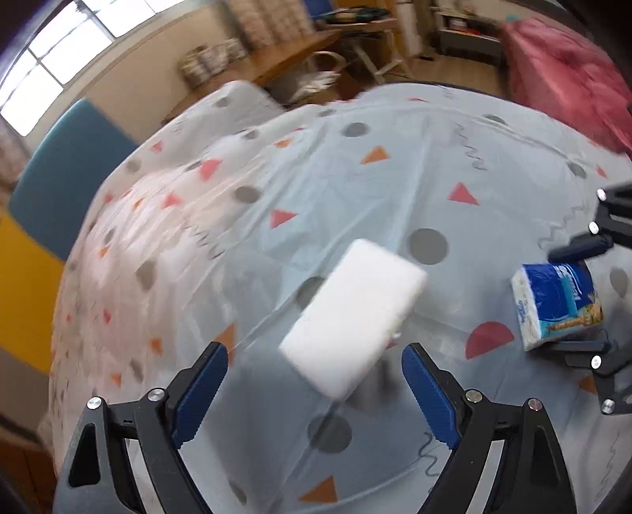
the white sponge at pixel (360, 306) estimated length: 9.6cm
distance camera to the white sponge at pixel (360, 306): 14.4cm
